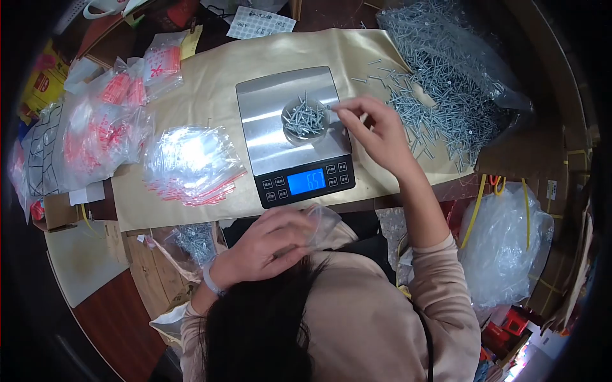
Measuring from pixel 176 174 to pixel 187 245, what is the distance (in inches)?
11.71

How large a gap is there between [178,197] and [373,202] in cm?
36.7

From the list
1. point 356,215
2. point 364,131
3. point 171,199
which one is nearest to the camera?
point 364,131

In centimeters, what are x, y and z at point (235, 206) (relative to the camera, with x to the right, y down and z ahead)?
(-12.6, 2.9, 33.1)

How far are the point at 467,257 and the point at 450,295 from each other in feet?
1.198

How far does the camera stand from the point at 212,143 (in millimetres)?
310

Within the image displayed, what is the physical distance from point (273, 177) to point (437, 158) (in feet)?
1.126

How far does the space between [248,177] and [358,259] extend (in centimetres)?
24.0

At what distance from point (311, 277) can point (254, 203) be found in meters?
0.163

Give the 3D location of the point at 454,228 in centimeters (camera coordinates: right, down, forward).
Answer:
(53.6, 13.9, 55.5)

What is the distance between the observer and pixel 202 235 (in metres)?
0.504

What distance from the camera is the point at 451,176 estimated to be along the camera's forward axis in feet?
1.196

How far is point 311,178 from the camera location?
324mm

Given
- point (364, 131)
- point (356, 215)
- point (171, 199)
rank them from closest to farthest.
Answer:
point (364, 131) → point (171, 199) → point (356, 215)

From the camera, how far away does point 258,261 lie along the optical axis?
20.5cm

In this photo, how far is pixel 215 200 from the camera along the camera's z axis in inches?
12.73

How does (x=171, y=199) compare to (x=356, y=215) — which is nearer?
(x=171, y=199)

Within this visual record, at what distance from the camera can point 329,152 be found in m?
0.302

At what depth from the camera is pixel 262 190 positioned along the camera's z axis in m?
0.317

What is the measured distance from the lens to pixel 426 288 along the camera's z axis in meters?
0.228

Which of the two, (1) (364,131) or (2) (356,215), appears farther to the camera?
(2) (356,215)

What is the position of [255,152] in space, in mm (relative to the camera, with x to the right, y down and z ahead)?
(-79, -58, 291)
